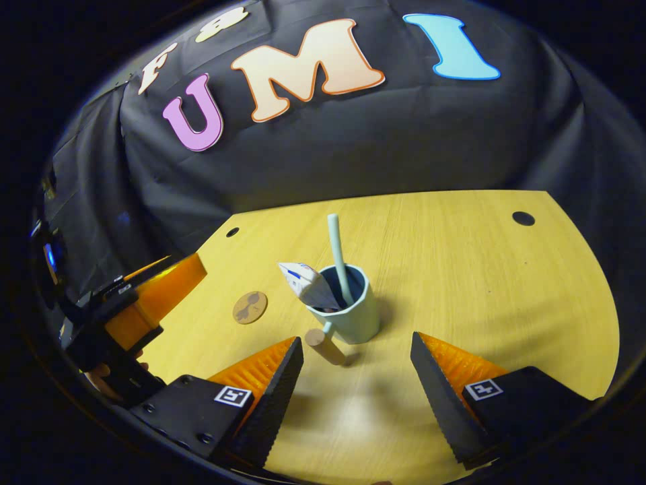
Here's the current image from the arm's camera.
Depth of the round brown coaster at <250, 307> from the viewer (millimetres)?
It's roughly 382mm from the lens.
I want to know how far the wooden table at <476, 269> is from the camera. Give it in millimetres.
Its depth is about 269mm.
depth check: the point at <367, 212> beyond the pale teal cup at <354, 313>?
Yes.
How far does the camera sit from the white toothpaste tube at <306, 283> (millimetres)?
About 182mm from the camera.
Find the distance between the point at <222, 240> and the camera. Give it in millimetres.
The point at <222, 240> sits about 712mm away.
Find the distance between the white toothpaste tube at <306, 283> and the round brown coaster at <250, 307>. Give it in millimetres.
~257mm
Estimate the camera's range to the point at <412, 217>. Give it in millimetres.
The camera is 437mm from the point at <412, 217>.
